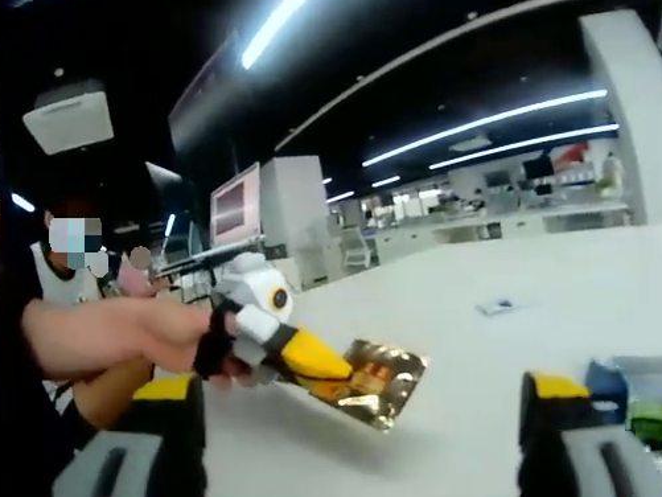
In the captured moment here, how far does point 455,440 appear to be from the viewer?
0.451 ft

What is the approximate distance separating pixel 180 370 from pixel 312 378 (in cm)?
16.0

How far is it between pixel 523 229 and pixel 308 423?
2.367 m

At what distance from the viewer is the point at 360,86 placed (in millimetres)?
3021

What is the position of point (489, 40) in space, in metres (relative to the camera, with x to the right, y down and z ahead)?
(1.581, -2.240, 1.941)

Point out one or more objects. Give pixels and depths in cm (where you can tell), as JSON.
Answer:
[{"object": "blue pack", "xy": [615, 381]}, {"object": "white table", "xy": [467, 473], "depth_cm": 10.5}, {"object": "flat gold foil packet", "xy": [387, 383], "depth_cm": 15.8}]

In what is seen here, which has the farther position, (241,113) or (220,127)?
(220,127)

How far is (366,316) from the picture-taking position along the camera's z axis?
0.462 metres

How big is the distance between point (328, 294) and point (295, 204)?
4.375 m

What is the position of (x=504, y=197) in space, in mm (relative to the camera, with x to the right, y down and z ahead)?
(3134, -968, 4308)

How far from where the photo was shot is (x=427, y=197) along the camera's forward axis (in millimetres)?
4956

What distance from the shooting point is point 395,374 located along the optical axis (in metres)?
0.161

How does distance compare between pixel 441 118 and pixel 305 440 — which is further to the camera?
pixel 441 118

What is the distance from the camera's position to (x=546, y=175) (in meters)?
3.621

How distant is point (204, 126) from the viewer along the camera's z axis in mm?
899

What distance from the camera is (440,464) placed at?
121 mm

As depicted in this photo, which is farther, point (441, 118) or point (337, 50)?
point (441, 118)

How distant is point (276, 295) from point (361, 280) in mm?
528
